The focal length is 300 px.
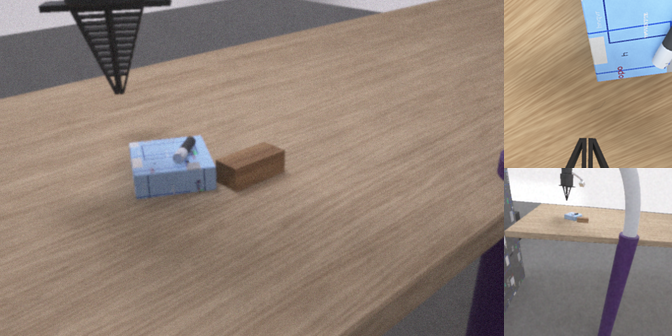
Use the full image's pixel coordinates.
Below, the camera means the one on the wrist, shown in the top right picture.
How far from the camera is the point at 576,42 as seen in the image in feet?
0.72

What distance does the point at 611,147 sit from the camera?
32.2 cm

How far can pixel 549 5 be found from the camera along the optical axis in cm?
19.9

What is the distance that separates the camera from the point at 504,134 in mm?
301

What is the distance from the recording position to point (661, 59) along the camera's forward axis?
0.616 ft
